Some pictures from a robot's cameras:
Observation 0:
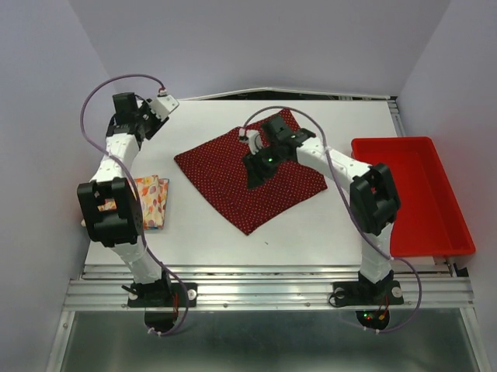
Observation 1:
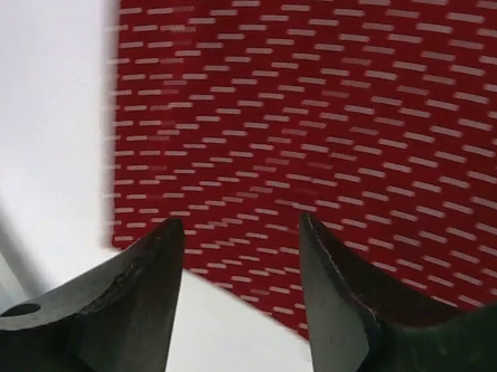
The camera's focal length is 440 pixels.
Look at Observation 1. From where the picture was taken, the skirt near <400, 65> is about 195 millimeters away.
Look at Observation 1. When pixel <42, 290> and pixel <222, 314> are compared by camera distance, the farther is pixel <42, 290>.
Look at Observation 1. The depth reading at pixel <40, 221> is 347 millimeters.
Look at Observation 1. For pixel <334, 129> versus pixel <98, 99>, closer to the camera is pixel <334, 129>.
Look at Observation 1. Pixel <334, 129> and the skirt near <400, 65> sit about 43 millimeters from each other.
